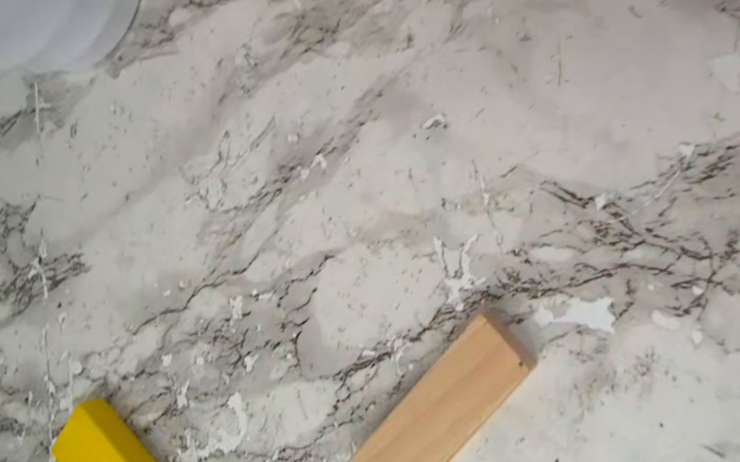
Input: From the spot at pixel (400, 113), how far is the spot at pixel (631, 5)?
A: 11cm
B: 43cm
C: 27cm
D: 18cm
Output: A
Input: From the spot at pixel (204, 380), how far is the spot at pixel (443, 242)?
A: 26cm
B: 14cm
Output: B
Input: From the spot at pixel (181, 67), how far is the spot at pixel (508, 202)?
A: 20cm
B: 38cm
Output: A
Input: Find the depth of the spot at pixel (166, 405).
A: 34cm
B: 62cm
C: 19cm
D: 112cm
Output: A
Input: Is the spot at pixel (181, 67) more remote from the camera than the spot at pixel (508, 202)?
A: No
B: Yes
Output: B
